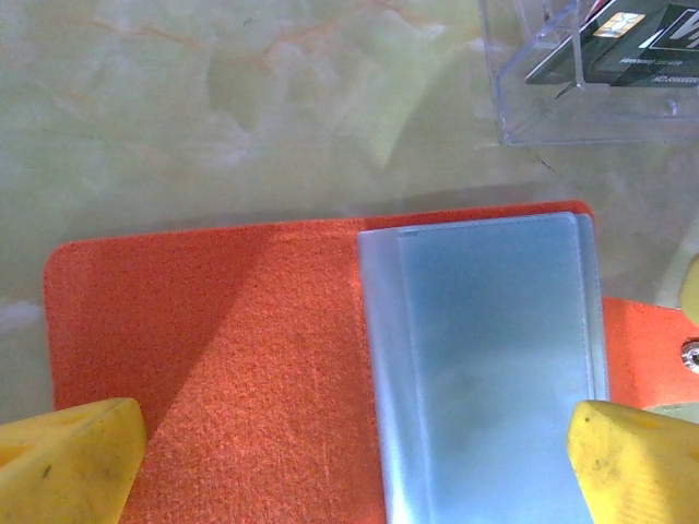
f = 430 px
How far must the end effector travel sideways and vertically to aim directly at the card holder located at (x=484, y=308)? Tell me briefly. Roughly 1.4 in right and 0.2 in up.
How far must the end effector travel sideways and vertically to aim directly at the dark VIP credit card located at (x=637, y=43)? Tell me briefly. Roughly 3.3 in right and 2.7 in up.
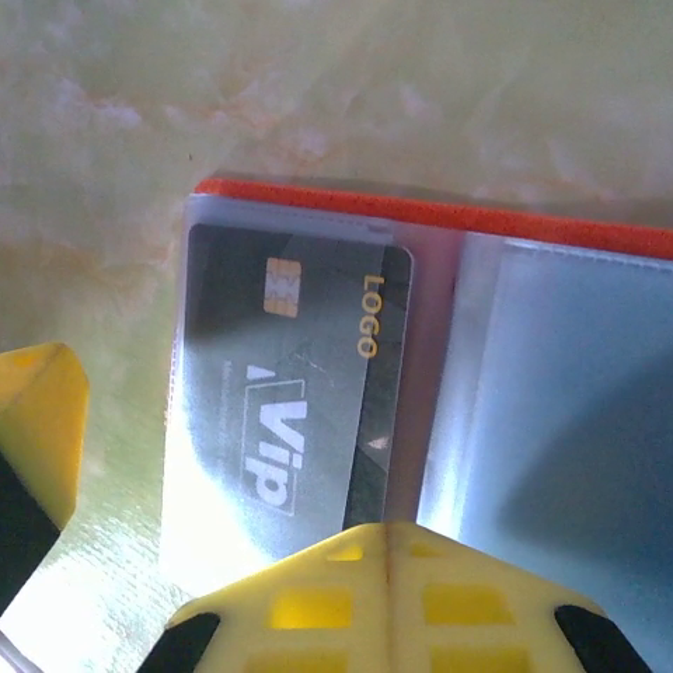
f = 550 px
How far must the end effector travel sideways and vertically to aim directly at the dark credit card located at (x=293, y=328)? Tell me briefly. Roughly 0.7 in left and 1.0 in up.
